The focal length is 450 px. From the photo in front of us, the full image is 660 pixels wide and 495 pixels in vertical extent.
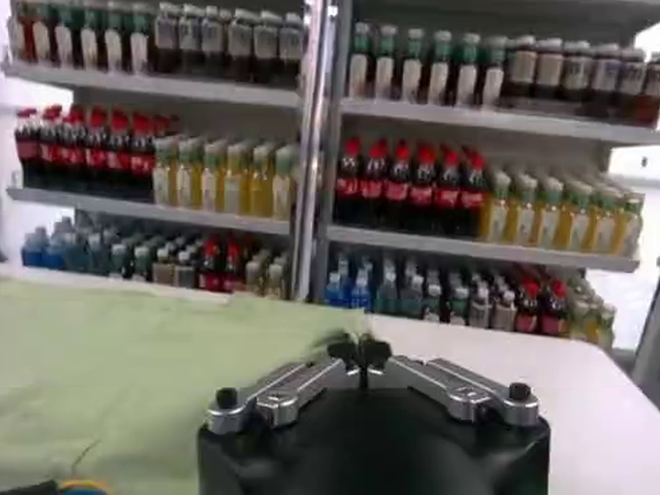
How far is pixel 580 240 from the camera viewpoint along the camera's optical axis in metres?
1.225

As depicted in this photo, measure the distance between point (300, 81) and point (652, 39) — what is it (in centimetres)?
119.6

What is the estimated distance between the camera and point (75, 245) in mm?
1398

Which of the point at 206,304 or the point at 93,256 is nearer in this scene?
the point at 206,304

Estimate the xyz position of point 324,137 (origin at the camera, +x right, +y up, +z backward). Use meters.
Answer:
(-0.013, 0.292, -1.199)

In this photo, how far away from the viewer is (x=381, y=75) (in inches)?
48.13

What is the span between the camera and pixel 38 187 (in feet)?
4.517

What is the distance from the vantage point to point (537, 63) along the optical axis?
1.169 meters

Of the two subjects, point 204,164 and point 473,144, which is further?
point 473,144

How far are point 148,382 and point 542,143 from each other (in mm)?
1470

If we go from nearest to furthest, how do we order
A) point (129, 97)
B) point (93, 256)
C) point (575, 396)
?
point (575, 396), point (93, 256), point (129, 97)

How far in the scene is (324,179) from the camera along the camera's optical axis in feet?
4.064

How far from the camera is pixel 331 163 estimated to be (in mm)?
1234

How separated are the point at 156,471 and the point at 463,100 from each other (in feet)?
3.812

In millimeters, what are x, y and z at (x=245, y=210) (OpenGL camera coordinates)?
(-250, 109, -1338)

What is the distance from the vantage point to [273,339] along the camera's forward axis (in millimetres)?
521

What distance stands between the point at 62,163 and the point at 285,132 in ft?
2.270

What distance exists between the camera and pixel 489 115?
3.848ft

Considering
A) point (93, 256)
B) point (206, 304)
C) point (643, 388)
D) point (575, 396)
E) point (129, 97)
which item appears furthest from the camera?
point (129, 97)

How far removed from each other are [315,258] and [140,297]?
0.735 m

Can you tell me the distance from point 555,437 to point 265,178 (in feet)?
3.503

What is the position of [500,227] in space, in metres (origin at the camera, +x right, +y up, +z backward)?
(0.487, 0.055, -1.250)

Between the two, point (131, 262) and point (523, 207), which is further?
point (131, 262)
